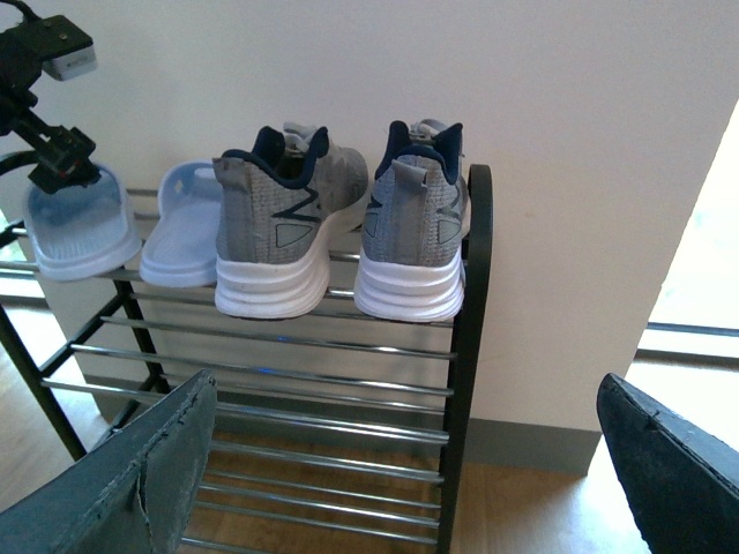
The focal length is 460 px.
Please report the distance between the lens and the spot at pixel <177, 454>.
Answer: 8.0 cm
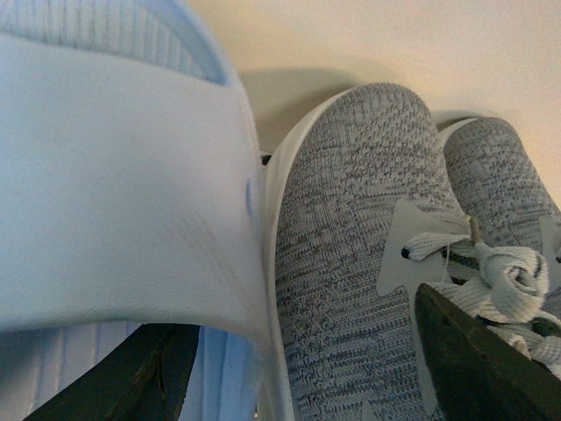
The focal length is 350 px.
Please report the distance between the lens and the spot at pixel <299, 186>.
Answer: 14.1 cm
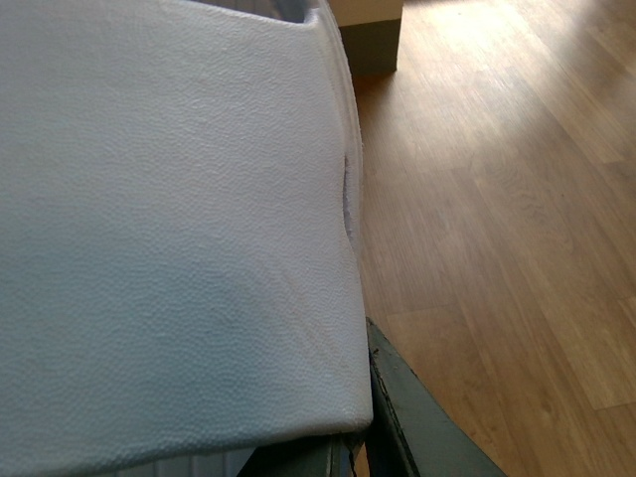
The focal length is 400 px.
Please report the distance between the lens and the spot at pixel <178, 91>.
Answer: 6.6 cm
